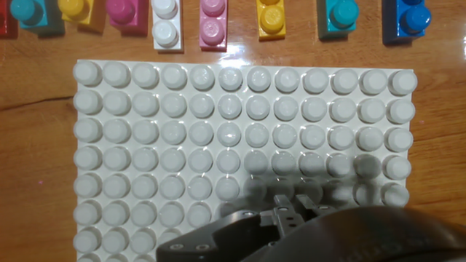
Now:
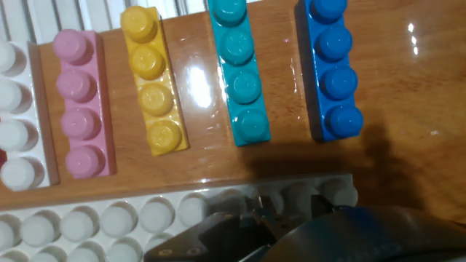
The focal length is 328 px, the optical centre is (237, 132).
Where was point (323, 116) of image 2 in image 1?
[399, 14]
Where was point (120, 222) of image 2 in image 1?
[234, 77]
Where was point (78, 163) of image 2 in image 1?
[210, 29]
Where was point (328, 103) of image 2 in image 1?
[404, 6]
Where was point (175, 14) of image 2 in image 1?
out of view
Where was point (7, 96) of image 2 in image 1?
out of view
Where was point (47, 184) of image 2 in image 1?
[179, 47]
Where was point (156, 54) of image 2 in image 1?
out of view
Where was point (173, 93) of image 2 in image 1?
out of view
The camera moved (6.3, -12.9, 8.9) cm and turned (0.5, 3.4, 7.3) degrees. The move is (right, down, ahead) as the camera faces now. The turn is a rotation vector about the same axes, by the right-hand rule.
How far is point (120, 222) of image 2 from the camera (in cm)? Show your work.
Same point in image 1: (234, 77)
Lens distortion: small
Without the rotation = (234, 77) rotated by (-0.5, -3.4, -7.3) degrees = (208, 82)
Parallax in y = 82 - 222 = -140 px
Pixels from centre = 82 - 132 = -50 px
Depth = (focal length * move down - pixels from centre * move ahead) / parallax = (328 * (-12.9) - (-50) * 8.9) / (-140) = (-4231.2 - (-445)) / (-140) = -3786.2 / (-140) = 27.0 cm
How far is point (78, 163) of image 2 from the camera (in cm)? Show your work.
Same point in image 1: (210, 29)
Lens distortion: small
Without the rotation = (210, 29) rotated by (-0.5, -3.4, -7.3) degrees = (178, 37)
Parallax in y = 37 - 163 = -126 px
Pixels from centre = 37 - 132 = -95 px
Depth = (focal length * move down - pixels from centre * move ahead) / parallax = (328 * (-12.9) - (-95) * 8.9) / (-126) = (-4231.2 - (-845.5)) / (-126) = -3385.7 / (-126) = 26.9 cm
